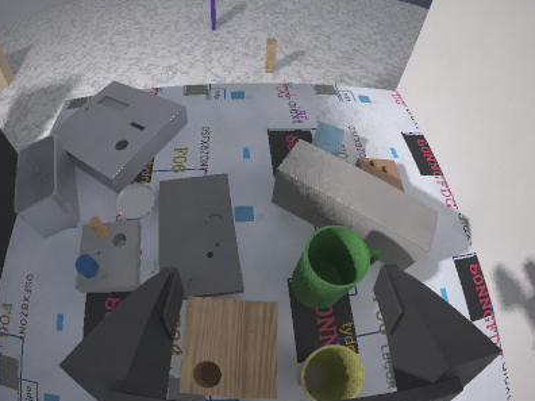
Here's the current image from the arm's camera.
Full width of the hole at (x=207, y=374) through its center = 0.030 meters
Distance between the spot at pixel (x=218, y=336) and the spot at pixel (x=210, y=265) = 0.113 meters
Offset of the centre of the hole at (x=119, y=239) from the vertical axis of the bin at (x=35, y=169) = 0.176 meters
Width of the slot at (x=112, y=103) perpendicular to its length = 0.025 meters
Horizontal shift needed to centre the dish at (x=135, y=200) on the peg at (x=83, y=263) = 0.130 meters
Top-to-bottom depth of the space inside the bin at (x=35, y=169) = 0.079 meters
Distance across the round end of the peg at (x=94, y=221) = 0.018 meters
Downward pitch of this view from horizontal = 57 degrees
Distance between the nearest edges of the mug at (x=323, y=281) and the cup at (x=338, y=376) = 0.058 meters
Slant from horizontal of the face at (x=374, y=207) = 0 degrees
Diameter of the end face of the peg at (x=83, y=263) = 0.028 meters
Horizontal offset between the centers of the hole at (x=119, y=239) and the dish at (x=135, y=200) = 0.075 meters
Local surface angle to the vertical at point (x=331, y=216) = 0 degrees
